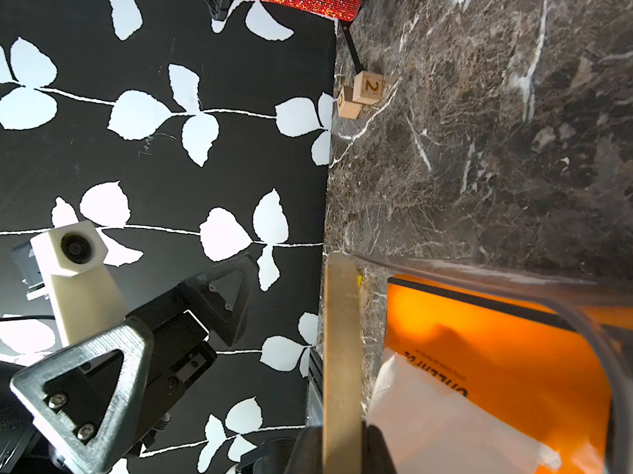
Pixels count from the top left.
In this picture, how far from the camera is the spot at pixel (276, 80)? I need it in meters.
0.689 m

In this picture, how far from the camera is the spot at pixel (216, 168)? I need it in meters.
0.677 m

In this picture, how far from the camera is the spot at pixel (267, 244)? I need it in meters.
0.713 m

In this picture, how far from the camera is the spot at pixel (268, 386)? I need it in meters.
0.738 m

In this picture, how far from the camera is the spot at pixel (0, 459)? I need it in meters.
0.243 m

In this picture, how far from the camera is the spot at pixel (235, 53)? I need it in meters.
0.667 m

